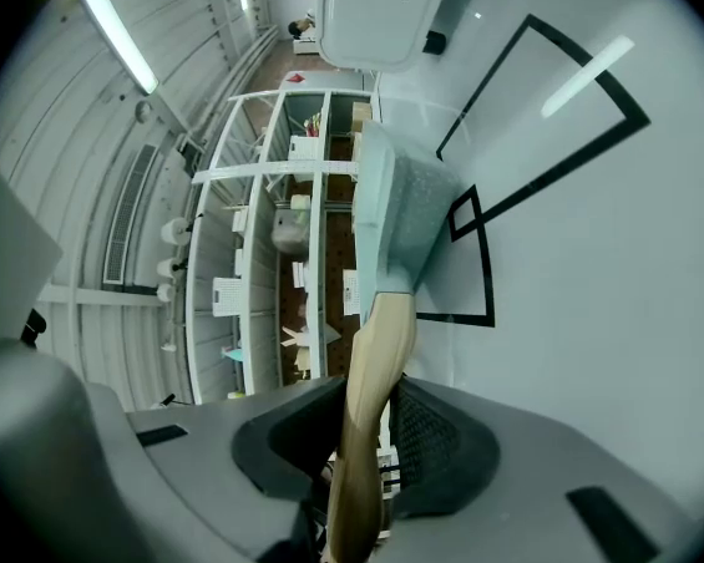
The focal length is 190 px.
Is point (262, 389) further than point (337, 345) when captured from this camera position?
No

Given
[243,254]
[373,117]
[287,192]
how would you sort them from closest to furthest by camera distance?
[243,254] → [373,117] → [287,192]

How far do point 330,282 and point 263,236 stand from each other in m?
0.70

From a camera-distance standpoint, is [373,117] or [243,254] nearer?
[243,254]

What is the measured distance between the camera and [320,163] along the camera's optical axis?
3.845ft

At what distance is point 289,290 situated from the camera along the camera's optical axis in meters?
1.67

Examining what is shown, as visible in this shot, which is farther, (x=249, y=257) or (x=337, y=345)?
(x=337, y=345)

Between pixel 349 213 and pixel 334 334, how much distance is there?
1149 mm

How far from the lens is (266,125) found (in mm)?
1860

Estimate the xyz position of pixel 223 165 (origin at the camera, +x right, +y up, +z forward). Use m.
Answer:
(-1.074, 0.952, 1.268)

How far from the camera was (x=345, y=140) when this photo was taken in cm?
185.6

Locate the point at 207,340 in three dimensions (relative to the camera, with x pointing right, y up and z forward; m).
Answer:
(-1.061, -0.422, 1.175)

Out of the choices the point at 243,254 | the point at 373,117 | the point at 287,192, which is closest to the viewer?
the point at 243,254

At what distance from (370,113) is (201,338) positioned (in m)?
2.14

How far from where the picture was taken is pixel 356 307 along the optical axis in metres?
1.06

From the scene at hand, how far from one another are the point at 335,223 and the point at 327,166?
0.64 m

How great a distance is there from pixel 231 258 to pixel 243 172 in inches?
30.91

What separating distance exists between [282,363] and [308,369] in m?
0.67

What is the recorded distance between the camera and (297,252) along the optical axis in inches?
50.70

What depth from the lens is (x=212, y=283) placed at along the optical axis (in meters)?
1.29

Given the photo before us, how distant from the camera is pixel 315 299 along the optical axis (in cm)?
109.2

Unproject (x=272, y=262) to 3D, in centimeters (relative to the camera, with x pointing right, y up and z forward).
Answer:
(-67.6, 16.3, 154.3)

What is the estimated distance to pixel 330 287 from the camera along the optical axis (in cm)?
171.8
